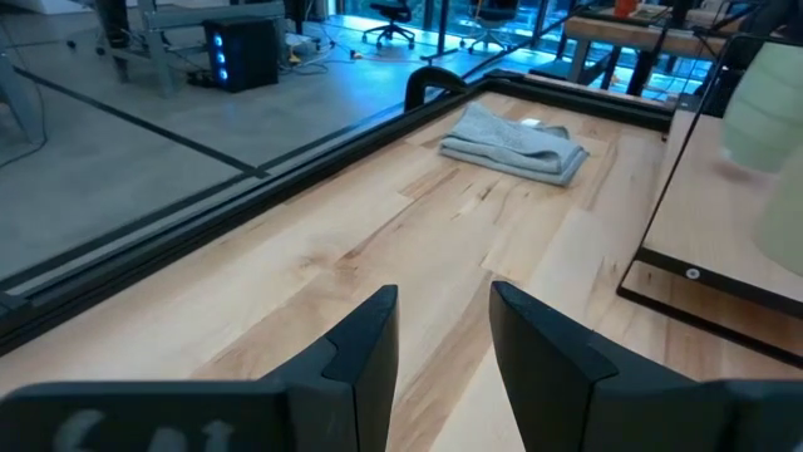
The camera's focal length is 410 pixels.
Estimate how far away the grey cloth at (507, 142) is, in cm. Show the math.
Actual size ≈ 15.9 cm
Opposite edges: (454, 127), (581, 163)
Size in the image = √((581 − 454)² + (163 − 127)²) = 132 px
Distance from the camera = focal length × actual size ÷ size in the image = 410 × 15.9 ÷ 132 = 49.4 cm
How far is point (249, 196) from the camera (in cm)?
36.2
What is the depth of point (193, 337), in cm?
24.9
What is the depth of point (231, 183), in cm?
206.6
